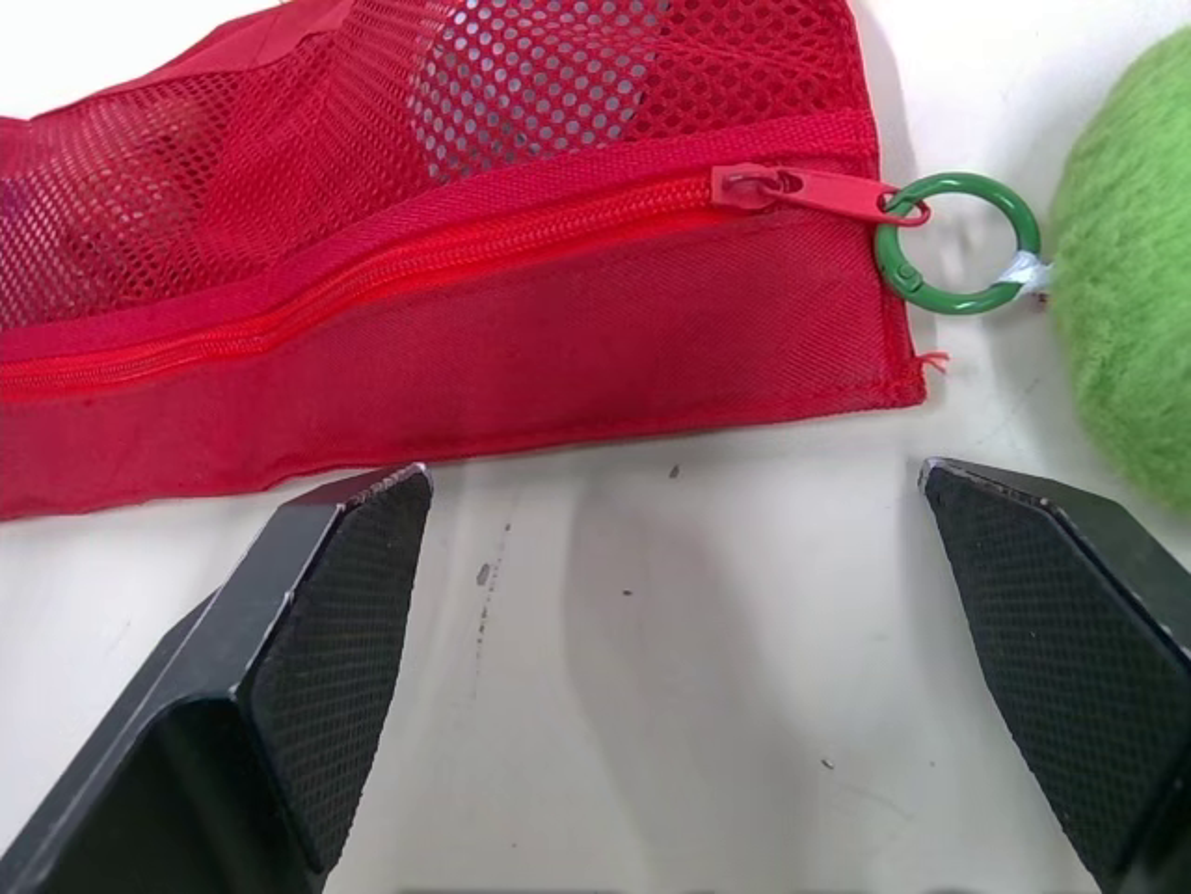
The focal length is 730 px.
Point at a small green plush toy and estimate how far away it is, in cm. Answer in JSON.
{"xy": [1123, 203], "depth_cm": 8.6}
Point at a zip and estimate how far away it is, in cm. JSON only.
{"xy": [449, 256], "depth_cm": 12.2}
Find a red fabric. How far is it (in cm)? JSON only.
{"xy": [324, 131], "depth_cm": 15.4}
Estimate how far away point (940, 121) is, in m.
0.114
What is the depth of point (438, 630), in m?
0.121
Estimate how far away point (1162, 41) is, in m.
0.102
